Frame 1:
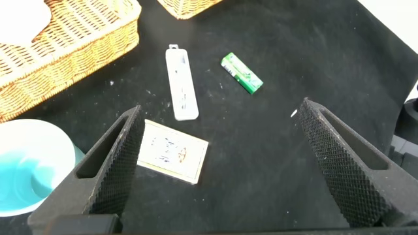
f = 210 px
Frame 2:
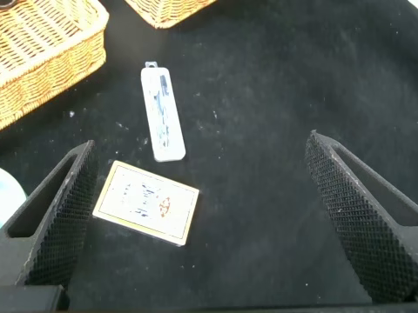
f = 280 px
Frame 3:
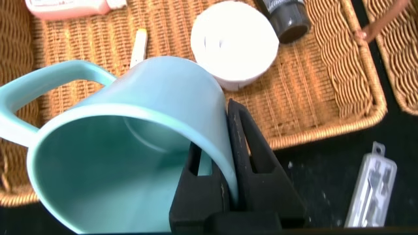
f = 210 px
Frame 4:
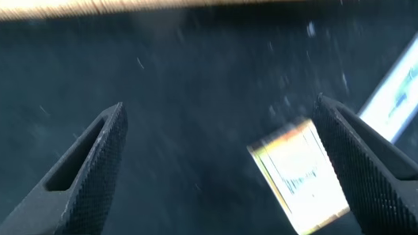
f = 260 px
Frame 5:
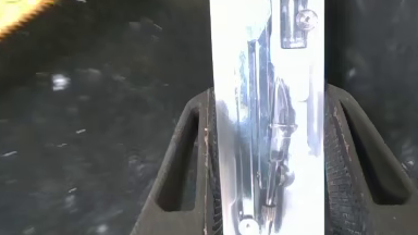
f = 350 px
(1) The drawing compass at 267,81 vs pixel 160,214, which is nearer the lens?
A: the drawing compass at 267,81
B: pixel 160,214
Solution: B
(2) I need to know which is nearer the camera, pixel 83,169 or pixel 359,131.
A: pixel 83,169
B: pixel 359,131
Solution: B
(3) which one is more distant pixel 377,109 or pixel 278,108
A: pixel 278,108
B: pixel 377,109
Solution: B
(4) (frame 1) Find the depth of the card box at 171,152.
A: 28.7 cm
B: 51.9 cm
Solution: A
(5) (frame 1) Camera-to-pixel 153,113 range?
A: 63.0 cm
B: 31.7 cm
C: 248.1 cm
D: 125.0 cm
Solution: B
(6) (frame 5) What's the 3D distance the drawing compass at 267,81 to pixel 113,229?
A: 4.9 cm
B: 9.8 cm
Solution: B
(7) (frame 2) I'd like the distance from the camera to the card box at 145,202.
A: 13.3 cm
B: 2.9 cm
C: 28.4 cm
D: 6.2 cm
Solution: C
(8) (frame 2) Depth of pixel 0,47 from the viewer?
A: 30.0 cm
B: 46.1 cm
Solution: A
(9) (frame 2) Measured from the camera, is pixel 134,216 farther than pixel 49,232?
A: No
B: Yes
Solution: B
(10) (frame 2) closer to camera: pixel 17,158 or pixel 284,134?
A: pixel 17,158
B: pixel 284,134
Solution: A
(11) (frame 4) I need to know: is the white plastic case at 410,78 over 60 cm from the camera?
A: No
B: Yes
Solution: A
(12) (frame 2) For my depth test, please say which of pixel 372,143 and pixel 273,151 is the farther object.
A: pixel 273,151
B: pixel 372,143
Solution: B
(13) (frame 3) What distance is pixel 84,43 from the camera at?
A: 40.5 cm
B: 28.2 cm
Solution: B
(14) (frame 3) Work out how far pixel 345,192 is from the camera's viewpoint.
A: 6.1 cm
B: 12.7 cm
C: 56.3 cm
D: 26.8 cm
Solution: D
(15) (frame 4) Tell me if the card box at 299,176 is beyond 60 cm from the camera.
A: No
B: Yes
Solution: A
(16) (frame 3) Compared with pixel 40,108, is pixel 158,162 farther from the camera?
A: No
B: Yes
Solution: A
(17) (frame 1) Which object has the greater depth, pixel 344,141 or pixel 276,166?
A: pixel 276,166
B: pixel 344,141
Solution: A
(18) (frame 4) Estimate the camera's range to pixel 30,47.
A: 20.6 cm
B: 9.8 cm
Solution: A
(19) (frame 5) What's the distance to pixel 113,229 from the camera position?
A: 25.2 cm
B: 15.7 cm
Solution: B
